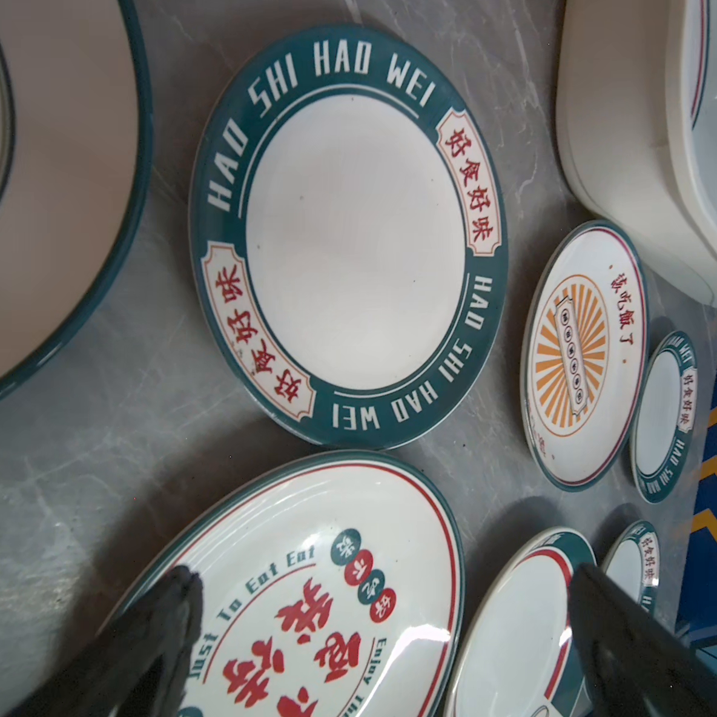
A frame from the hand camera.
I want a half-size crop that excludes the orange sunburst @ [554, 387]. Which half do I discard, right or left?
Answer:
Right.
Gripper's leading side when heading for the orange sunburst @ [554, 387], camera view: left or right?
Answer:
Right.
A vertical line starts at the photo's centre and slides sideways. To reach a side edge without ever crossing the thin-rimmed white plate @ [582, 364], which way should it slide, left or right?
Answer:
Left.
